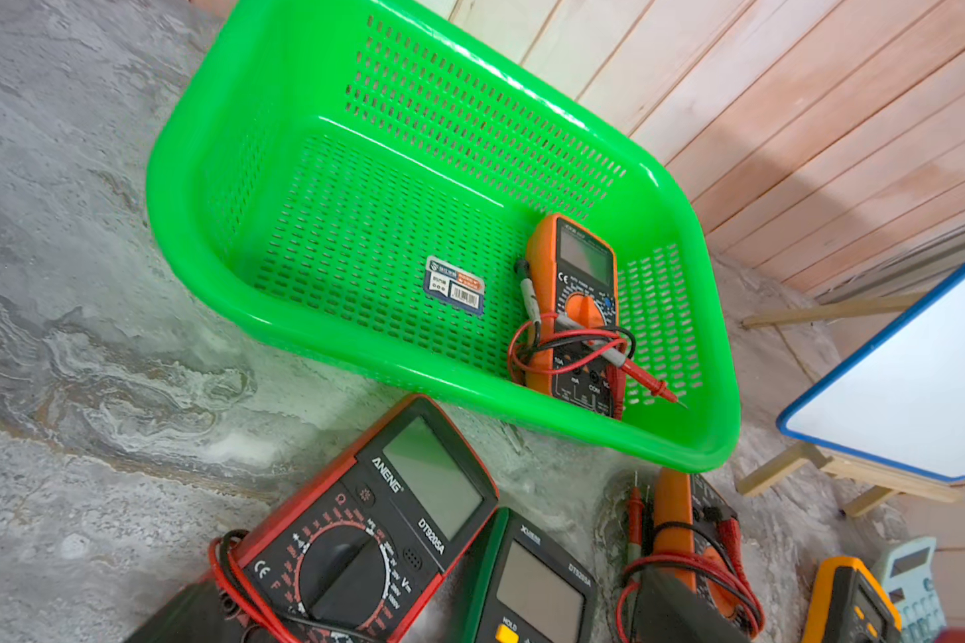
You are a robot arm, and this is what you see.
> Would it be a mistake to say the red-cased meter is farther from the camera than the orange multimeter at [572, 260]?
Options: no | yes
yes
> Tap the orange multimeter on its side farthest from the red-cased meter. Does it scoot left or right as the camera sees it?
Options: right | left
left
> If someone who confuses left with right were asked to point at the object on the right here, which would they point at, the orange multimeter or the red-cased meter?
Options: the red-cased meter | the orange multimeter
the red-cased meter
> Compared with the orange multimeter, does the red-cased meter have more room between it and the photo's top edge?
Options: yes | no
yes
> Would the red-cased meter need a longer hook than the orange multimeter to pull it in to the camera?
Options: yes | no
no
